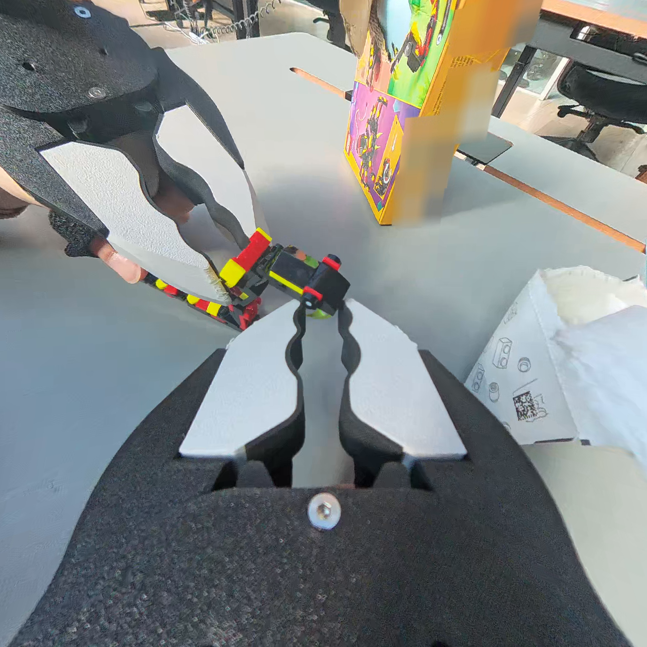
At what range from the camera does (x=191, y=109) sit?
0.138 m

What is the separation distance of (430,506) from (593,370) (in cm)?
5.4

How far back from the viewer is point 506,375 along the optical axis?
0.446 feet

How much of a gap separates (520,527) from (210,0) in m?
4.228

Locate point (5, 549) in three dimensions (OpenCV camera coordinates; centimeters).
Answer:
(-14.3, 10.2, 12.2)

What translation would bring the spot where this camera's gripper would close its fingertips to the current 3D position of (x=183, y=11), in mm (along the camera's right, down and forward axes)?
(-1350, -2995, 2475)

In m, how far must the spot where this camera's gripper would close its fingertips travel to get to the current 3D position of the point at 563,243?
0.297

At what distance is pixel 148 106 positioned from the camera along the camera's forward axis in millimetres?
130

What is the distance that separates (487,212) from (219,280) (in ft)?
1.002

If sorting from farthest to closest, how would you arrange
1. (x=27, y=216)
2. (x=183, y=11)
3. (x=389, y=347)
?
(x=183, y=11) → (x=27, y=216) → (x=389, y=347)

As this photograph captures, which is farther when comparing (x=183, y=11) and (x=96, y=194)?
(x=183, y=11)

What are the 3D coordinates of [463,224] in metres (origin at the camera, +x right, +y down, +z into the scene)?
(0.147, -0.103, 0.284)

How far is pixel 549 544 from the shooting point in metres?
0.049

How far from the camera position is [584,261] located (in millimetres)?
271

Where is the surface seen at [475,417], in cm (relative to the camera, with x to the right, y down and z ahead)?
(4.0, 2.5, 7.2)

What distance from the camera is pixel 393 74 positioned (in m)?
0.214

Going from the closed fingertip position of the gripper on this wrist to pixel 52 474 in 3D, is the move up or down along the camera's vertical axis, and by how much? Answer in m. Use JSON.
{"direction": "down", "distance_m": 0.087}

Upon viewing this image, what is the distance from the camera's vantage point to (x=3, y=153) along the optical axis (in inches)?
4.13

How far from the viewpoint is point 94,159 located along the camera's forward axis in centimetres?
11.6

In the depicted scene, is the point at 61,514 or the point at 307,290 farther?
the point at 61,514

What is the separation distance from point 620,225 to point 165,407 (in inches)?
18.61

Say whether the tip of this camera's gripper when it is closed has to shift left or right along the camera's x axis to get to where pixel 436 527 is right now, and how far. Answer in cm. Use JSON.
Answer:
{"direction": "right", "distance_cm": 2.0}

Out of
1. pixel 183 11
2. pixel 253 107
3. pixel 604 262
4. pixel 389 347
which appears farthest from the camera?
pixel 183 11

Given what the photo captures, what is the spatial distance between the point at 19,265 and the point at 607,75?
2501 millimetres

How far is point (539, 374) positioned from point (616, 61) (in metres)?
1.671

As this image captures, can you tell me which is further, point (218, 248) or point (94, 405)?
point (218, 248)

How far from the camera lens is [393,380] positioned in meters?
0.082
